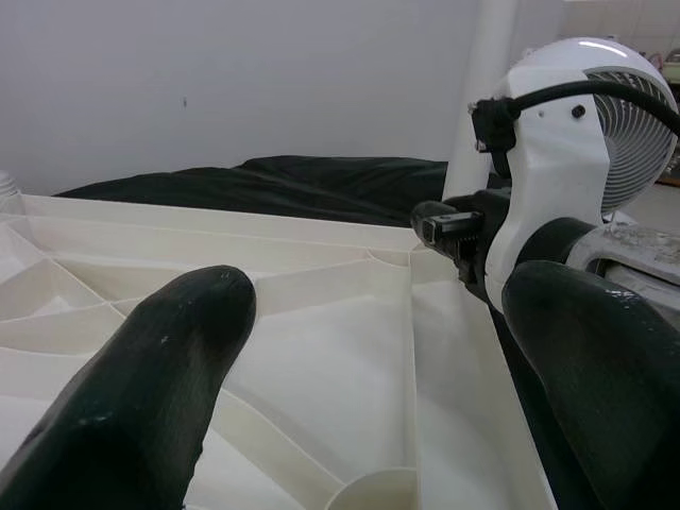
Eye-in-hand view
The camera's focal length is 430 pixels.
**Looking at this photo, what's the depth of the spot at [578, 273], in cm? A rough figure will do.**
About 9 centimeters

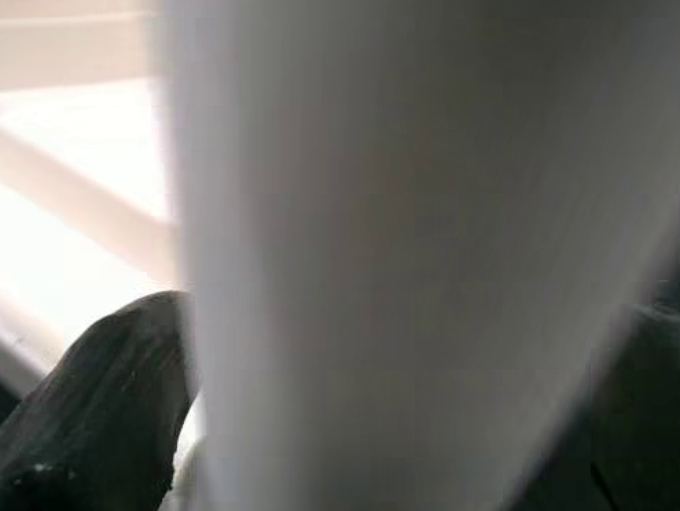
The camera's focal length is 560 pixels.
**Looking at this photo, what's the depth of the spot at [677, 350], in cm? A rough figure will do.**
About 7 centimeters

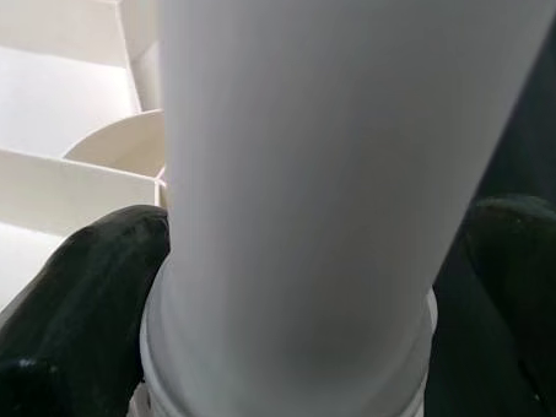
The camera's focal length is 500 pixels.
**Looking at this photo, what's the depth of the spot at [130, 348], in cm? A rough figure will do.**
About 7 centimeters

